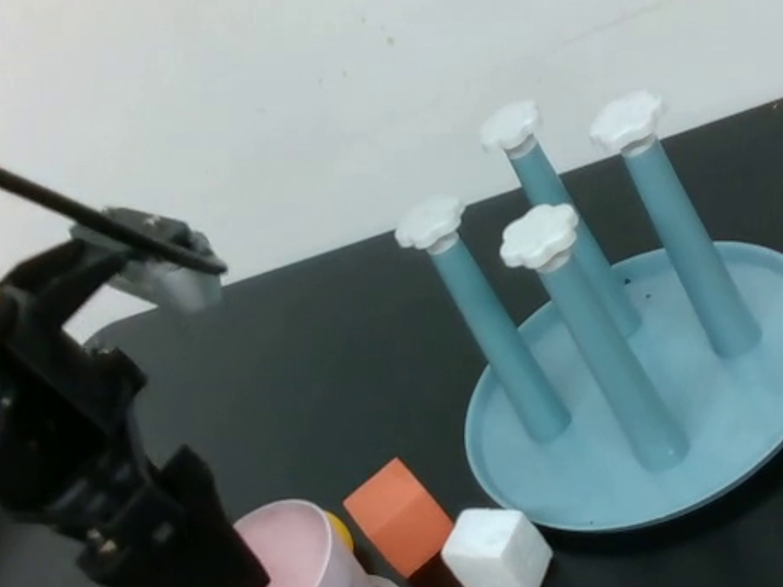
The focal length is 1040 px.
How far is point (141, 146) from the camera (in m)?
0.672
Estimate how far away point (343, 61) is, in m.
0.599
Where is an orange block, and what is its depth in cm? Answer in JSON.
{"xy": [401, 516], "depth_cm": 42.9}
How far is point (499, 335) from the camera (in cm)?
42.4
